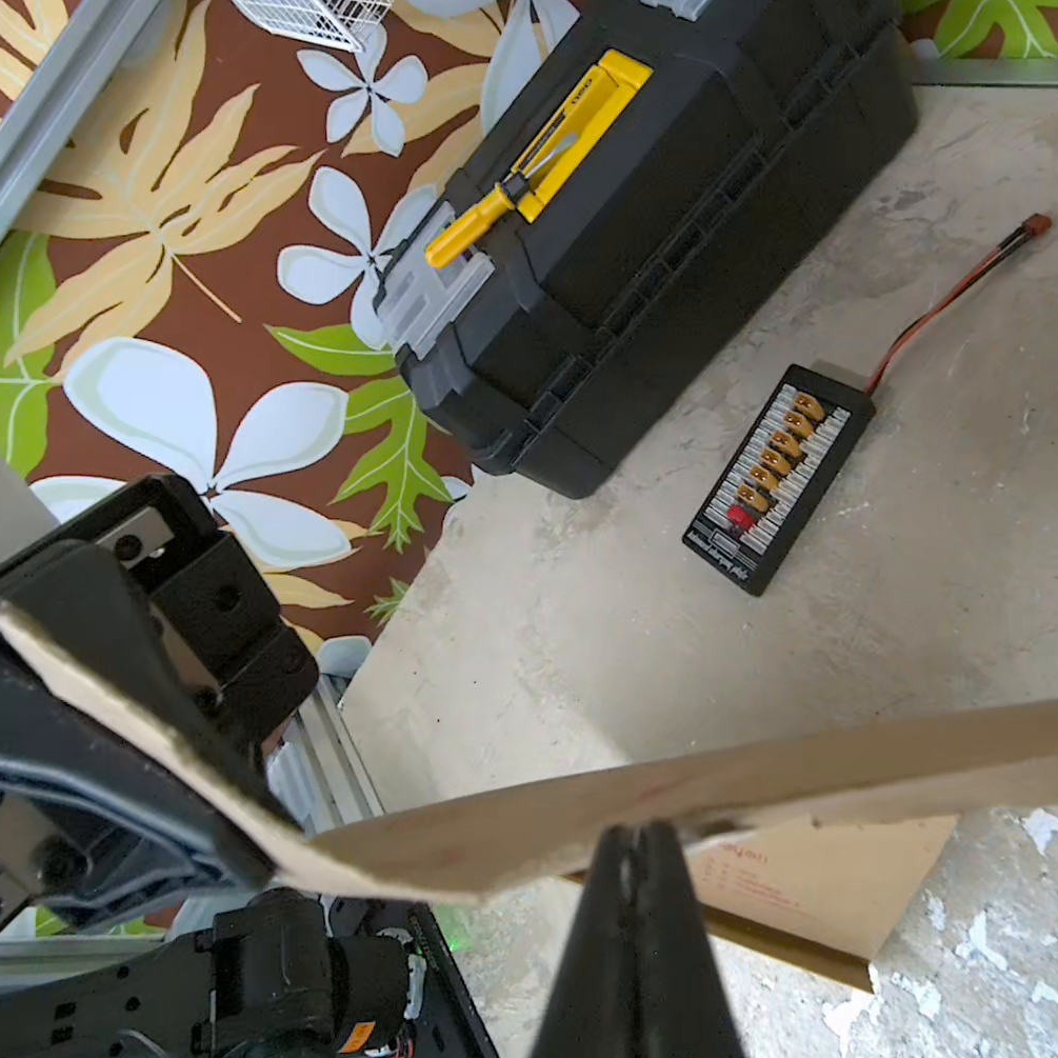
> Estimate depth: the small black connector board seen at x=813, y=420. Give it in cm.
47.6
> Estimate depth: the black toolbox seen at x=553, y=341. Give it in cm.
48.4
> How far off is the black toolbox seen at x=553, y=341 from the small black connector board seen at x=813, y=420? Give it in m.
0.183
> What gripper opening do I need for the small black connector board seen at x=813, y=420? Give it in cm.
6.7
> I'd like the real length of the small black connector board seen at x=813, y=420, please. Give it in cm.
14.1
